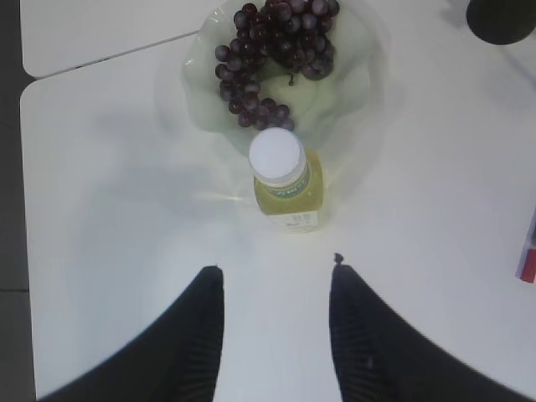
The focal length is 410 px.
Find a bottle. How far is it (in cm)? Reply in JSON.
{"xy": [287, 169], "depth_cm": 28.5}
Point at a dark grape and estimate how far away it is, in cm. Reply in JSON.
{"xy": [222, 52], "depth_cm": 48.5}
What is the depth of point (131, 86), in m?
0.57
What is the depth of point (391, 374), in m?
0.07
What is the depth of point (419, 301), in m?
0.44
